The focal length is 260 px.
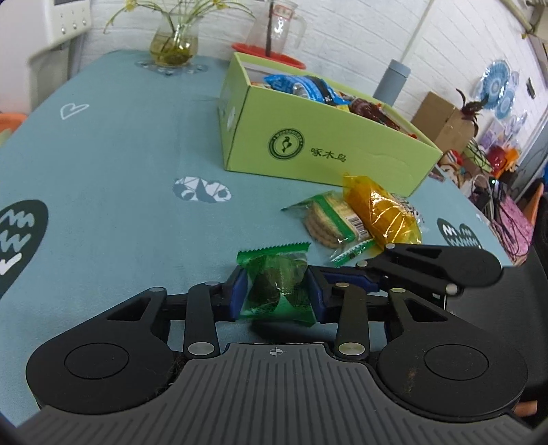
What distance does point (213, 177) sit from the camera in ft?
0.77

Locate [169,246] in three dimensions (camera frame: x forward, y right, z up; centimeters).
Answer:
(16.7, -7.7, -2.2)

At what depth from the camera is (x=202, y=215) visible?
19.7 centimetres

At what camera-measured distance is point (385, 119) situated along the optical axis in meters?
0.31

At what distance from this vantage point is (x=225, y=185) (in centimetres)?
23.2

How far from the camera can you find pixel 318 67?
0.68m

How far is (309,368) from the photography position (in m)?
0.05

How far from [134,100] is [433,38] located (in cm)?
97.3

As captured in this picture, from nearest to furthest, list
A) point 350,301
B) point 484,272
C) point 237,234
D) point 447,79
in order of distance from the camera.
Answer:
point 350,301, point 484,272, point 237,234, point 447,79

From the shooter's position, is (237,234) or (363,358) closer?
(363,358)

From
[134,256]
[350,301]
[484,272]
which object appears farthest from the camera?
[134,256]

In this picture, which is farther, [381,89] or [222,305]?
[381,89]

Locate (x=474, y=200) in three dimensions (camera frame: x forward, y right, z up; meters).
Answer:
(0.724, 0.703, 0.054)

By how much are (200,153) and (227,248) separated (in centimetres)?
12.0

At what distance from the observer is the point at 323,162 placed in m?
0.27

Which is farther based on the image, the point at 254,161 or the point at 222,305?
the point at 254,161

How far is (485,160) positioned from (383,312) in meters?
1.35

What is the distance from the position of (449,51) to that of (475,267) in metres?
1.04

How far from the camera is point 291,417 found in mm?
40

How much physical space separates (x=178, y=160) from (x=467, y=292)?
10.14 inches

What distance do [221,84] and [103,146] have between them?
0.970 feet

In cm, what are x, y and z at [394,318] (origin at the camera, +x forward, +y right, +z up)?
(7.8, 4.1, -3.6)

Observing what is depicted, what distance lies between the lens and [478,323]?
9.0 cm
